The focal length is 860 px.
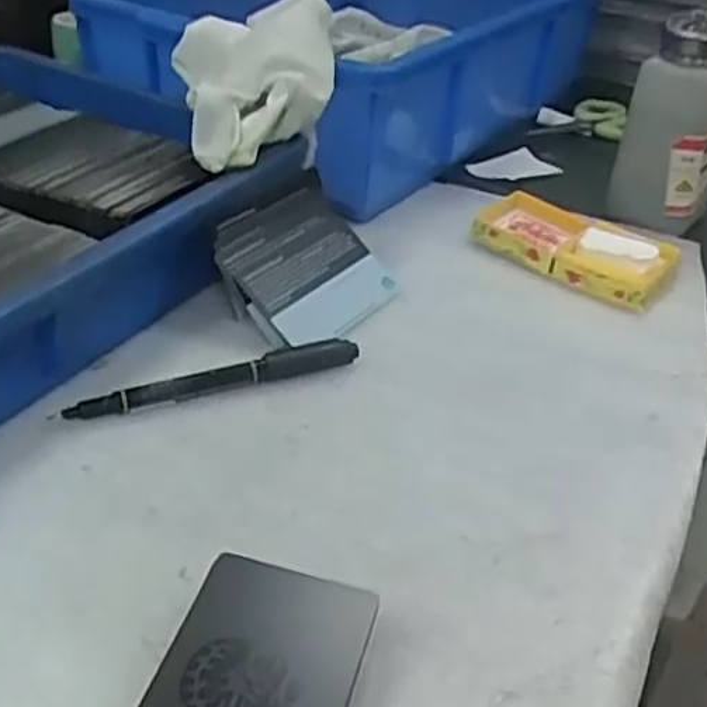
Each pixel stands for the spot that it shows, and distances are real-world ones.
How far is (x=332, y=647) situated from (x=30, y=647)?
9.8 centimetres

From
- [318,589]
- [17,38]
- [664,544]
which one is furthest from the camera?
[17,38]

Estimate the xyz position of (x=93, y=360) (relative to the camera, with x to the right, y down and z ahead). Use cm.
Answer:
(-11.8, 0.3, 39.2)

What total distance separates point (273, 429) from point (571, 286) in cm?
19.8

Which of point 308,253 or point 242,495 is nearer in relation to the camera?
point 242,495

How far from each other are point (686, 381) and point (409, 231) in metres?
0.185

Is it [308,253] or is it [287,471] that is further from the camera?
[308,253]

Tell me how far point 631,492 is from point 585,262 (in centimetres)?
15.7

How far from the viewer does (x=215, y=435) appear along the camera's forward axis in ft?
1.172

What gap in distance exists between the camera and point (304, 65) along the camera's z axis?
436mm

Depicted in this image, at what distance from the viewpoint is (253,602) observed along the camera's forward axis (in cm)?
26.8

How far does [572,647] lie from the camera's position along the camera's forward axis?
28.9cm

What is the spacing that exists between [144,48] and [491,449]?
1.058 ft

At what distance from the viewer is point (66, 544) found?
30.9 cm

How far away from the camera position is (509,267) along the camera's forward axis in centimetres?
48.0

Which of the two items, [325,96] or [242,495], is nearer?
[242,495]

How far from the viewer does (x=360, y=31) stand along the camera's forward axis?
0.737 m

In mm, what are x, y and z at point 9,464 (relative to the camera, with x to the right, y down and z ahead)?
(-134, 43, 337)

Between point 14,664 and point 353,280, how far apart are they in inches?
9.57

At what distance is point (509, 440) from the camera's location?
1.192 ft

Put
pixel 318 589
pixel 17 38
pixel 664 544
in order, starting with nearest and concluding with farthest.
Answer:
1. pixel 318 589
2. pixel 664 544
3. pixel 17 38

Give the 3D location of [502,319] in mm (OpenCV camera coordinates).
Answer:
(77, -17, 444)

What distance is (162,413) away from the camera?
36.2cm
